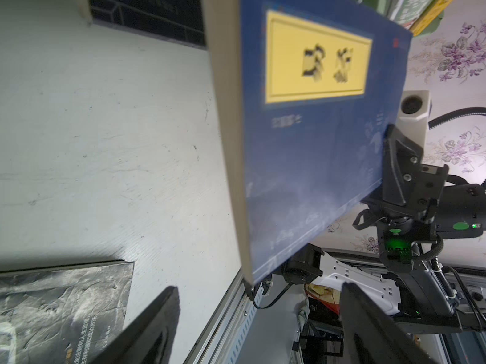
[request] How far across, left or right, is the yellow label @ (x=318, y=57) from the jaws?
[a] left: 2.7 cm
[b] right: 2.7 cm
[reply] b
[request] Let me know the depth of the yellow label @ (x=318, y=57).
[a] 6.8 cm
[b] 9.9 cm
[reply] b
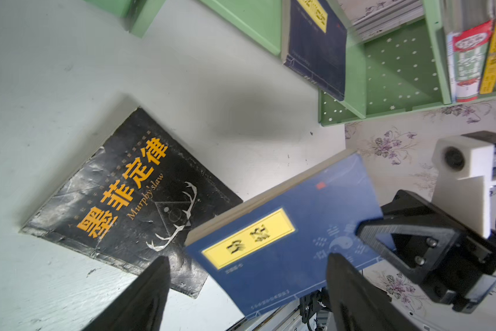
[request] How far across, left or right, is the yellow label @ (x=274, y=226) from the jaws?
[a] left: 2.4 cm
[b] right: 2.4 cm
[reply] b
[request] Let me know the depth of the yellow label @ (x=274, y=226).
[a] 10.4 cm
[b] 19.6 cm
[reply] b
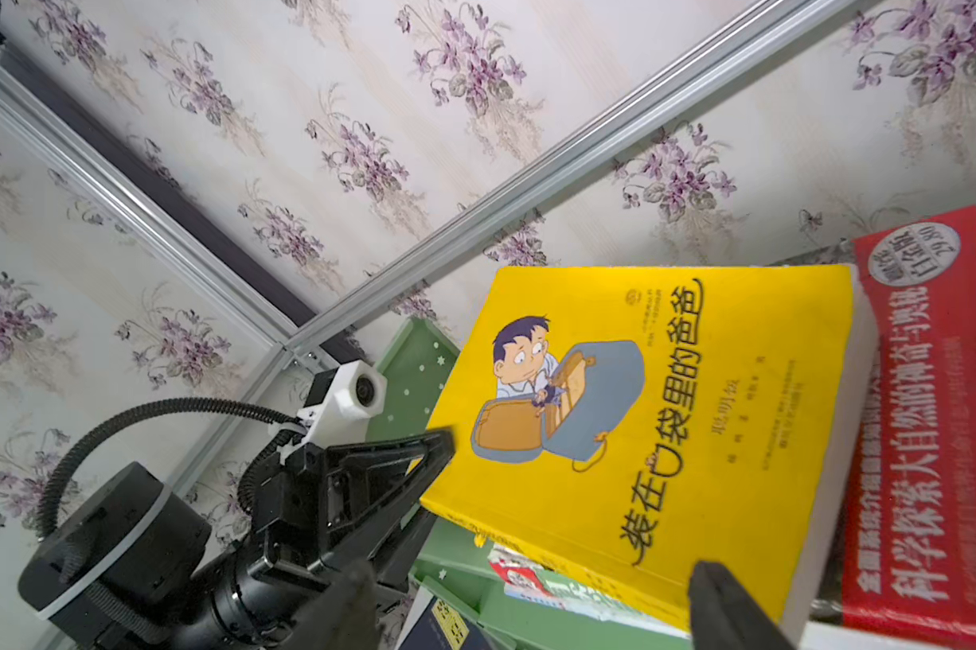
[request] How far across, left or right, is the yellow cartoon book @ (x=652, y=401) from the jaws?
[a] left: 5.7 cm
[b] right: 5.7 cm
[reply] b
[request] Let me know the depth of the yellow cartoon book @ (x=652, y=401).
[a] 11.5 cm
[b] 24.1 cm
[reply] b
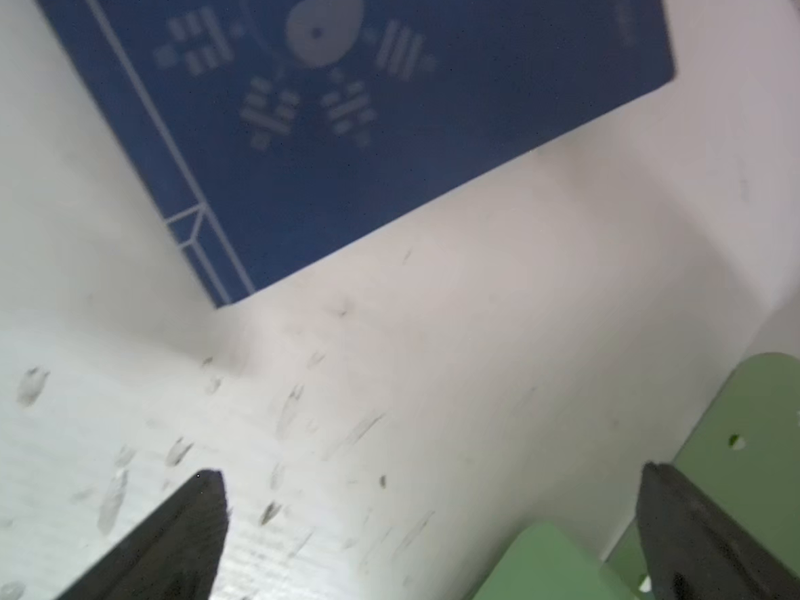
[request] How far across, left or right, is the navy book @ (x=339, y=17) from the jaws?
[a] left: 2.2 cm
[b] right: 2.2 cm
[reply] a
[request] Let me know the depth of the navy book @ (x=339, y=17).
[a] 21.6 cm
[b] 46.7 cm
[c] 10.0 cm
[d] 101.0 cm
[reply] c
